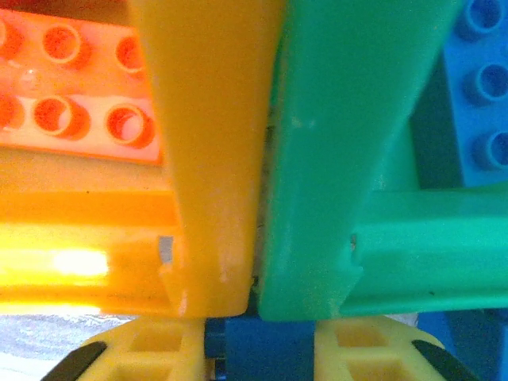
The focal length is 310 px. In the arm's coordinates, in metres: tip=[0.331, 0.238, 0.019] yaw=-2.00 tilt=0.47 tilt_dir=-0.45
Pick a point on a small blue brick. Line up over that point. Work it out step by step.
Small blue brick: at (258, 349)
Going straight down, the gripper lands at: (258, 308)
Error right in the image ≈ 0.000 m
Error up in the image ≈ 0.001 m
Image right, in the arm's axes = (cos(yaw), sin(yaw)) = (cos(-2.00), sin(-2.00)) = (-0.416, -0.909)
Image up, in the arm's axes = (-sin(yaw), cos(yaw)) = (0.909, -0.416)
Move = error right · image right + error up · image up = 0.000 · (-0.416, -0.909) + 0.001 · (0.909, -0.416) = (0.001, 0.000) m
New position = tip + move = (0.331, 0.238) + (0.001, 0.000) = (0.332, 0.238) m
Length of the move = √(0.001² + 0.000²) = 0.001 m
Lined up already (within 0.02 m)? 0.001 < 0.02, so yes
